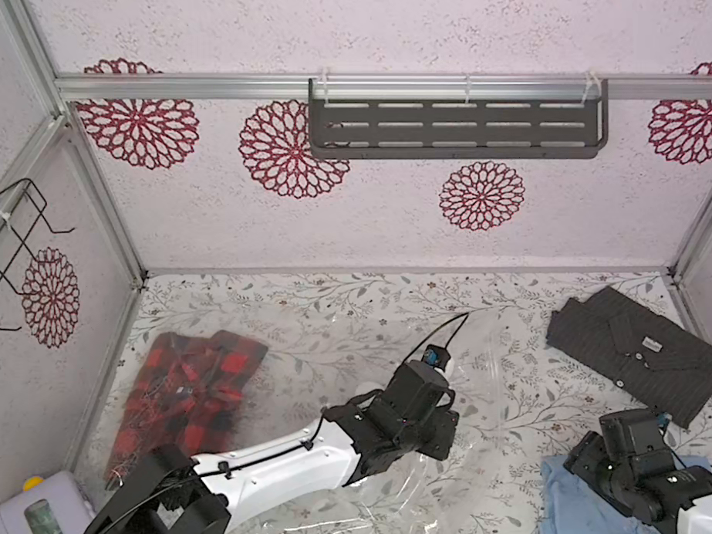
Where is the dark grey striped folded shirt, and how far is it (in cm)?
(626, 342), 109.3 cm
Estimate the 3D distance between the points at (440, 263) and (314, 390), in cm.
42.3
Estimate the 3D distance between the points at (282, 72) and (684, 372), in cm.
88.5
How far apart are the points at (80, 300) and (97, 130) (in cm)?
30.9
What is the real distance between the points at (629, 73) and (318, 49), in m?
0.513
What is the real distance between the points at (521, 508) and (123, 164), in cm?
93.2
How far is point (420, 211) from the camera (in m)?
1.175
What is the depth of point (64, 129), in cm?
96.3
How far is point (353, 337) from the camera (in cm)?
113.4
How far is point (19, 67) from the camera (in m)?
0.889
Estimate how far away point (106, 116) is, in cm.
100.1
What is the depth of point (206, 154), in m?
1.063
